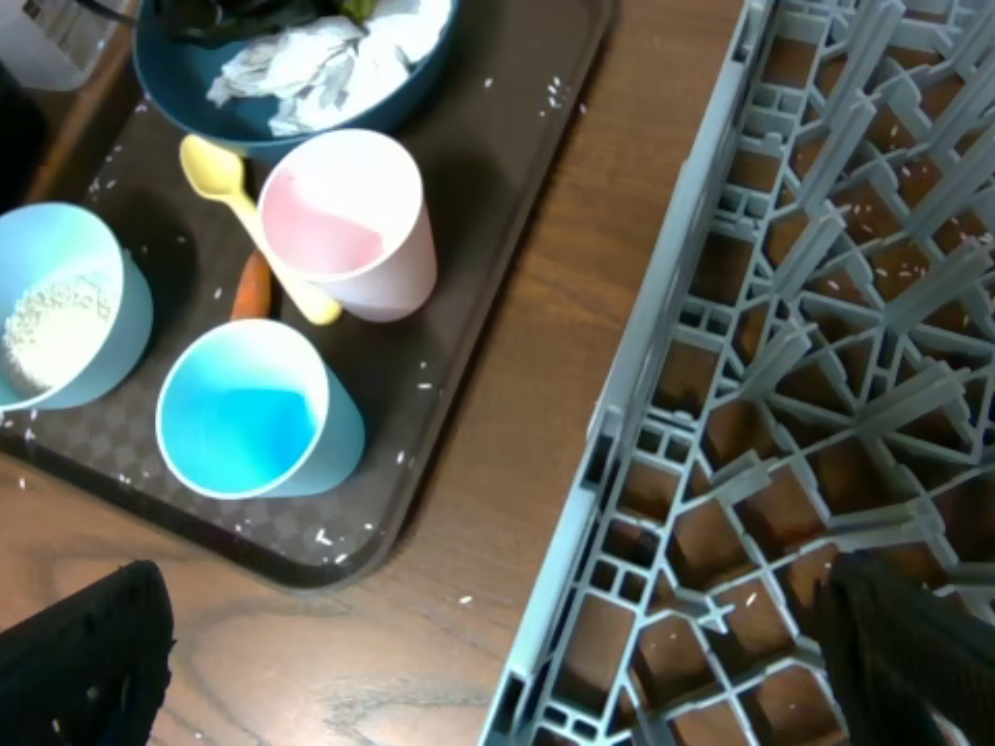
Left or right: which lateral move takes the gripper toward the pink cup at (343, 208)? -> left
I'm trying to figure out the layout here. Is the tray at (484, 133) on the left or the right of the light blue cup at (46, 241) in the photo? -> right
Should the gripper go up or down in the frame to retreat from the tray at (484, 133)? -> down
